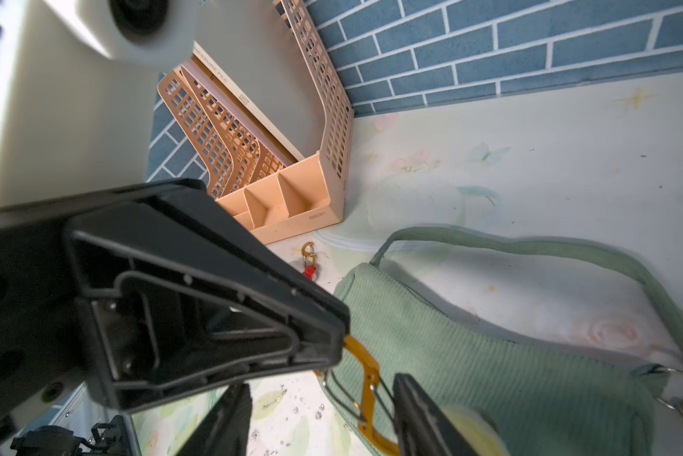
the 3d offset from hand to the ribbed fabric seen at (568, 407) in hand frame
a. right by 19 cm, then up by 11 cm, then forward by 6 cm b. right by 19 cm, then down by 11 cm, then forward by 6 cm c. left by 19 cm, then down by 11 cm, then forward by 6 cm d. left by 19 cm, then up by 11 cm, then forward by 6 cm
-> b. right by 19 cm, then down by 11 cm, then forward by 6 cm
